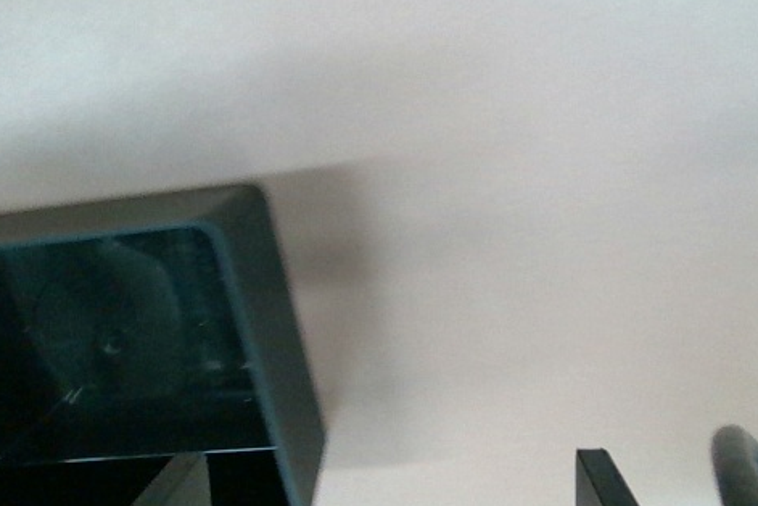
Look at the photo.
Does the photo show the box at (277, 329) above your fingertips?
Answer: yes
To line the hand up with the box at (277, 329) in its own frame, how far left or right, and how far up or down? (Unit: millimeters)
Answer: left: 87, down: 29
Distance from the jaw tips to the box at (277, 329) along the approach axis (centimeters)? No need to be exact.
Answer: 23
